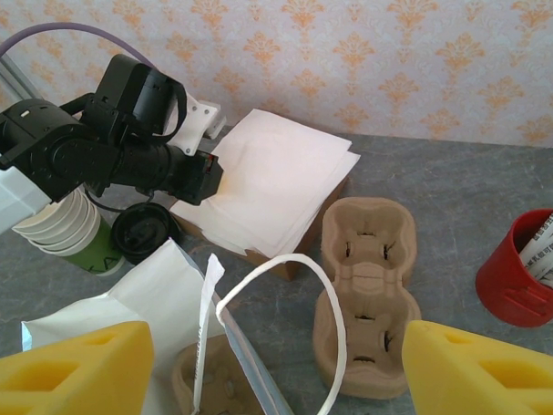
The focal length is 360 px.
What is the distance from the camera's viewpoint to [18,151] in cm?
26.7

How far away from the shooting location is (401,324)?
0.364m

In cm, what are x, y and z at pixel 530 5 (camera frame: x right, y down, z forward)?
(29.9, -23.7, 41.3)

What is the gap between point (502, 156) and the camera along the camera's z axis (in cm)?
56.7

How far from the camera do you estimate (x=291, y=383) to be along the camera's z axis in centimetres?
43.0

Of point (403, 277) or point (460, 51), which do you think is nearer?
point (403, 277)

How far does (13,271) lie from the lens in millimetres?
584

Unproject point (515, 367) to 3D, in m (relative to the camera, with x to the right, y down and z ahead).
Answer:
(0.048, 0.032, 0.071)

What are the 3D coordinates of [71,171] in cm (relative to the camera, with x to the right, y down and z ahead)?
(-17.4, -3.1, 29.9)

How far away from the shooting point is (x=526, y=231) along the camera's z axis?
398 mm

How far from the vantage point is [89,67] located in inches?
27.01

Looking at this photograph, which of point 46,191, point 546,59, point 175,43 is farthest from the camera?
point 175,43

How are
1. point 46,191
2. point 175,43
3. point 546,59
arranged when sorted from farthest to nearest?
point 175,43 > point 546,59 > point 46,191

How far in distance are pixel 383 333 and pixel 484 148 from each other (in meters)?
0.378

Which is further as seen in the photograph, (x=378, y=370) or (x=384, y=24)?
(x=384, y=24)

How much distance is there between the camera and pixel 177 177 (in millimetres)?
423

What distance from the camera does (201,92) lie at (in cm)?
66.3

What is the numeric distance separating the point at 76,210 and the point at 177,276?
0.854ft

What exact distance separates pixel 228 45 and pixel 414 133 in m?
0.345

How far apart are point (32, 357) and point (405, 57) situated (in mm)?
550

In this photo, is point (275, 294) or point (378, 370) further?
point (275, 294)

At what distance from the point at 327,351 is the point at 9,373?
1.067 ft

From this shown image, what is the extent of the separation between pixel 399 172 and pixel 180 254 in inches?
17.15
